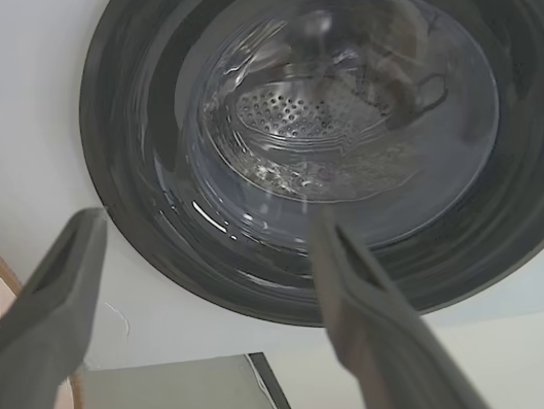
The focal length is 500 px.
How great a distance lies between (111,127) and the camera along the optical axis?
0.50m

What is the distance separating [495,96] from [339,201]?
0.664ft

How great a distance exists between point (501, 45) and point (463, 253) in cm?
23.7

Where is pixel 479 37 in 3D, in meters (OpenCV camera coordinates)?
(0.182, -0.147, 0.463)

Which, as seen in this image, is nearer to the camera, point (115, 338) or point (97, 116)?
point (97, 116)

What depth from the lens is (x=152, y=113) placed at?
50.5cm

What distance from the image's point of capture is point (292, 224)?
634 mm

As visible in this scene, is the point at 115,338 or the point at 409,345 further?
the point at 115,338

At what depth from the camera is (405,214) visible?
60.8 cm

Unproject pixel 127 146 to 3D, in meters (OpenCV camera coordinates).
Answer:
(-0.152, -0.060, 0.518)

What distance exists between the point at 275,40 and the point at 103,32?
0.17m

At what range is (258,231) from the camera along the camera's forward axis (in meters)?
0.63

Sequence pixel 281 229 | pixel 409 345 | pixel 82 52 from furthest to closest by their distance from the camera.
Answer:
pixel 281 229, pixel 82 52, pixel 409 345

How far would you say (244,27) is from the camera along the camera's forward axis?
0.47 metres

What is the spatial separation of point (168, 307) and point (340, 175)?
30.1 centimetres

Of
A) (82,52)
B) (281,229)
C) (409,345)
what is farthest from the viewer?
(281,229)

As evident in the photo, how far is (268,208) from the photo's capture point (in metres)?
0.62

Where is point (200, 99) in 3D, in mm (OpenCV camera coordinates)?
(-75, -109, 520)

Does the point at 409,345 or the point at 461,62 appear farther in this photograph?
the point at 461,62

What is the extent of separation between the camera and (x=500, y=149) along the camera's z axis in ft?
1.73

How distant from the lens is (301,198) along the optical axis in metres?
0.62

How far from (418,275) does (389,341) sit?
0.56 m

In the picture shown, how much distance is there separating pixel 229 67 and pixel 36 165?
25.7cm
